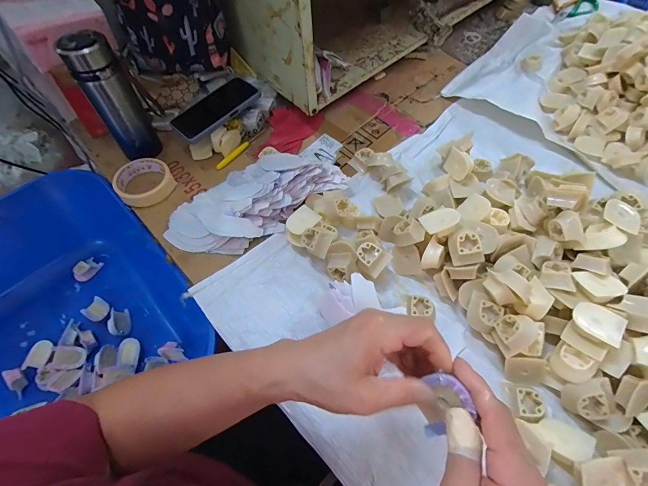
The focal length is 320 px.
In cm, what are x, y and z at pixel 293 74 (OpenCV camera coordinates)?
(-5.4, -29.4, 55.2)

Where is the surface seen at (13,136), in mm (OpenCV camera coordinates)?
(-999, -344, 1021)

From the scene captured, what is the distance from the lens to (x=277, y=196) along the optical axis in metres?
0.497

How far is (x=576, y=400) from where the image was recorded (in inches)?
13.99

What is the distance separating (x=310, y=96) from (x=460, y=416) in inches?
20.65

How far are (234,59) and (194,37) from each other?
0.144m

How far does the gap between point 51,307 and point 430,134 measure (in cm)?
88.5

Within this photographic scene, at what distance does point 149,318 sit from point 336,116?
1.914ft

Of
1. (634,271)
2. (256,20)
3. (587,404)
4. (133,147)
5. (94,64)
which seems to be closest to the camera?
(587,404)

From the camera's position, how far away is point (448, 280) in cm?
44.0

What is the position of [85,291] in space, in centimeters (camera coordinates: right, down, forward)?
(-54.1, 11.0, 72.1)

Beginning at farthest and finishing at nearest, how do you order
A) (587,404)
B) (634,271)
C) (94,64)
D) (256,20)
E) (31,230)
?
(31,230)
(256,20)
(94,64)
(634,271)
(587,404)

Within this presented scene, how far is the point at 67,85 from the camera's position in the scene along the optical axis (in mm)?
555

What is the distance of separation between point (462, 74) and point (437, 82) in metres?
0.063

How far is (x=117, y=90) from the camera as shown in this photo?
49.2cm

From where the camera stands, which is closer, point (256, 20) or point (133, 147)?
point (256, 20)

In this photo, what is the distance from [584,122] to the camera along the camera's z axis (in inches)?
22.22

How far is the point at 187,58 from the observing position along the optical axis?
548 millimetres

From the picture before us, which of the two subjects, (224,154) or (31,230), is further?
(31,230)

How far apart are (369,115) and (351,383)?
550mm

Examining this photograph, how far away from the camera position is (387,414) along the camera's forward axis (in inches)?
14.78

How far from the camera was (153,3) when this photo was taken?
45.7 cm

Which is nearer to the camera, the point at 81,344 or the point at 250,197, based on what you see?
the point at 250,197
